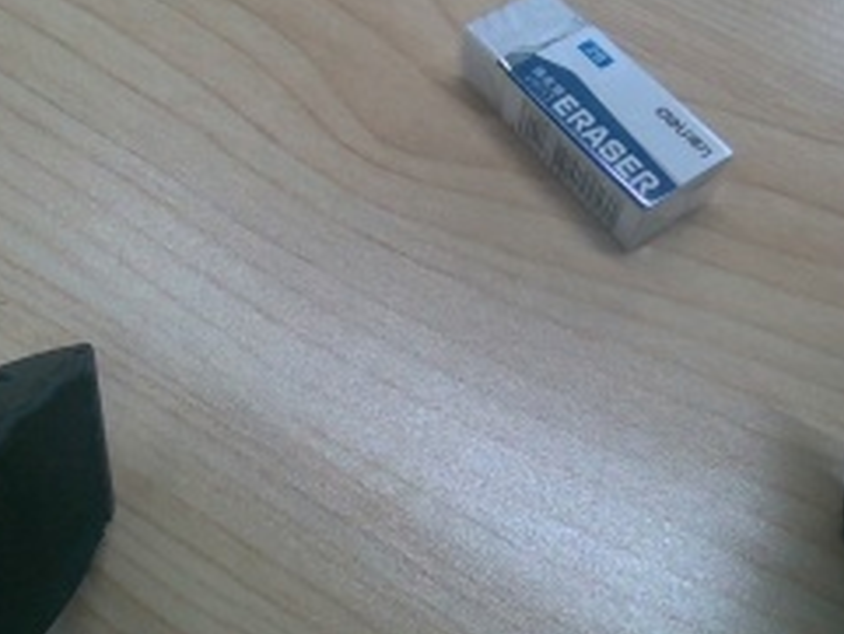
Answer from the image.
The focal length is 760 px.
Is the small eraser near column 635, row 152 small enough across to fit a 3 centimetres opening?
yes
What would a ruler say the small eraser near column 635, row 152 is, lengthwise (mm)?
close to 45 millimetres
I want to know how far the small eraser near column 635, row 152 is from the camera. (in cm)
Roughly 10.9 centimetres from the viewpoint.
